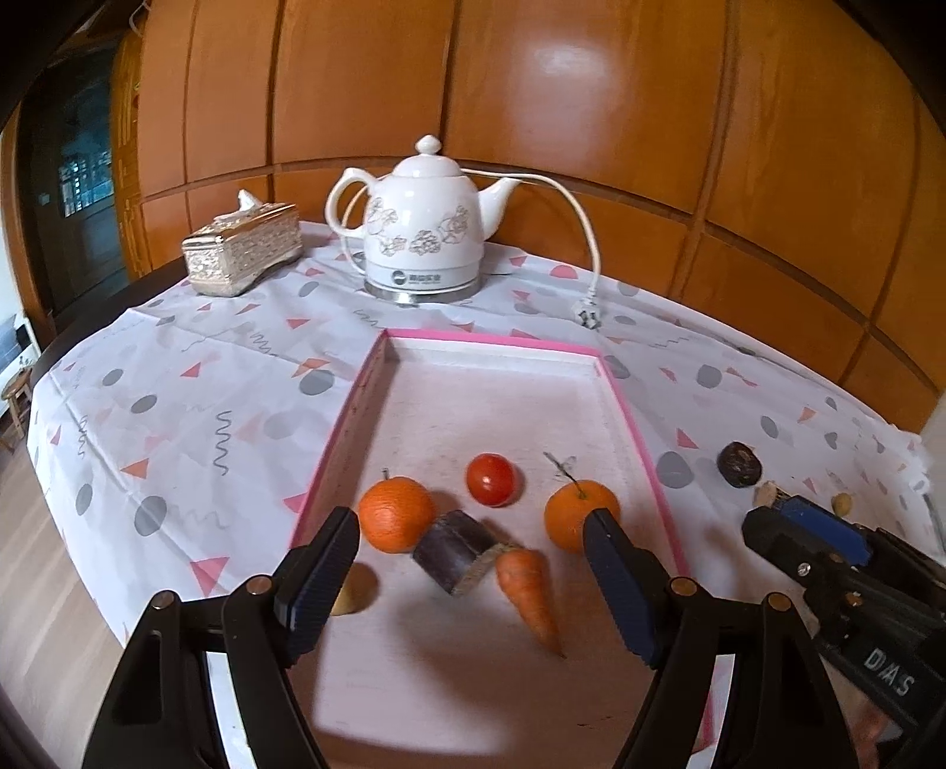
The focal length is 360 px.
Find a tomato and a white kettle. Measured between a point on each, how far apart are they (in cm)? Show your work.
Tomato: pixel (491, 474), depth ≈ 19.3 cm
White kettle: pixel (428, 222), depth ≈ 34.9 cm
Gap in the image plane ≈ 24.1 cm
Depth gap = 34.9 − 19.3 = 15.6 cm
Straight-line distance = √(gap in the image plane² + depth gap²) = √(24.1² + 15.6²) = 28.7 cm
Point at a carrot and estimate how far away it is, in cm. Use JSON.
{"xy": [520, 569], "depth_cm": 15.6}
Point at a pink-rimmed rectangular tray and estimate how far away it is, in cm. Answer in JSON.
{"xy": [428, 677], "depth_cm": 12.9}
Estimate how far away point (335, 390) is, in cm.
27.5
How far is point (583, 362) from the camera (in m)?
0.30
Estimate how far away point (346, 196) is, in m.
0.53
